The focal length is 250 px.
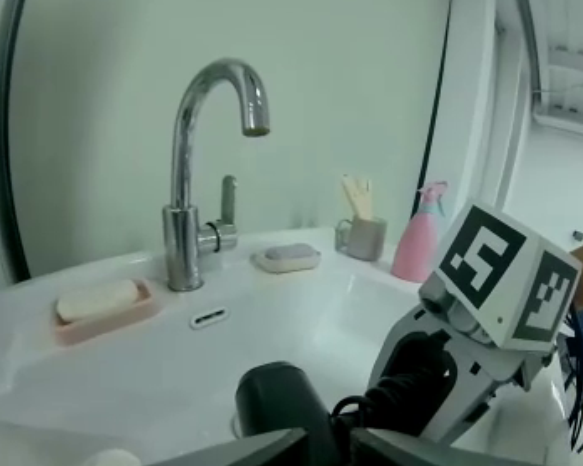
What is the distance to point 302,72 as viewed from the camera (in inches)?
25.21

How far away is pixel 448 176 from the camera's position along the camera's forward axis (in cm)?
124.1

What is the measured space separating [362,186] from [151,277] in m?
0.482

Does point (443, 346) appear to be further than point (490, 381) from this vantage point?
Yes

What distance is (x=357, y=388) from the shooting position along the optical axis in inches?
13.22

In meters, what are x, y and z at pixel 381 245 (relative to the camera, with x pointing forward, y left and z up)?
(0.564, -0.204, -0.023)

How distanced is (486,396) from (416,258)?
1.219 feet

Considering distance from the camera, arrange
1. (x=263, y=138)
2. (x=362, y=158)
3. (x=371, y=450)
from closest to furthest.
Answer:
(x=371, y=450)
(x=263, y=138)
(x=362, y=158)

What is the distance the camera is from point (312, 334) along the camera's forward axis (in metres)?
0.430

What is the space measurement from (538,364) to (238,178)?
1.956ft

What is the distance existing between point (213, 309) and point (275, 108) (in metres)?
0.497

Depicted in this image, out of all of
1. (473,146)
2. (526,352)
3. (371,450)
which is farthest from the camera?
(473,146)

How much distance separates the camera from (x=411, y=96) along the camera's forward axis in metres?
0.995

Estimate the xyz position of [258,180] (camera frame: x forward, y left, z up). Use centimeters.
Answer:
(62.8, 7.8, 12.6)

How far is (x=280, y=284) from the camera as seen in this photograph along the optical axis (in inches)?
15.27

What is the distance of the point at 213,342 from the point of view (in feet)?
1.018

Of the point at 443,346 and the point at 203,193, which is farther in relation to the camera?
the point at 203,193

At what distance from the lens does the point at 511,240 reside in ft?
0.365

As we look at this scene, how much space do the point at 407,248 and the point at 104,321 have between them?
0.491m

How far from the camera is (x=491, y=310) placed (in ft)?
0.364

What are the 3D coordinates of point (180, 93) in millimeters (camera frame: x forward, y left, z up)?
(472, 210, 271)

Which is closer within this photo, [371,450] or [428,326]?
[371,450]

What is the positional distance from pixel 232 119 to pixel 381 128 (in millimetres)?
581
